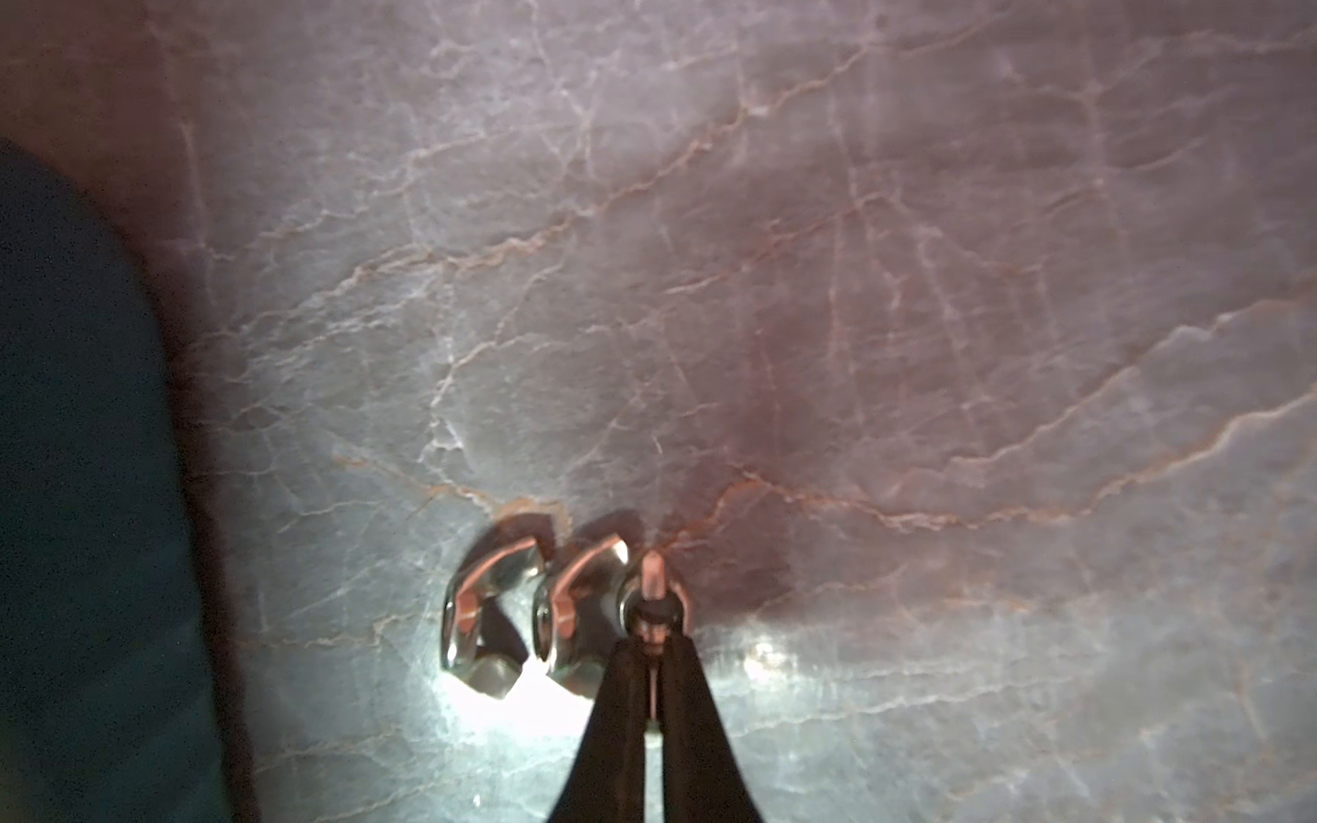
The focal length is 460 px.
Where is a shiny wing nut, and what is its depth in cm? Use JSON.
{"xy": [573, 661], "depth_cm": 9.6}
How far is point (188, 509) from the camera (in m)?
0.099
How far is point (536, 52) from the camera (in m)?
0.085
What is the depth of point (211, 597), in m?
0.101
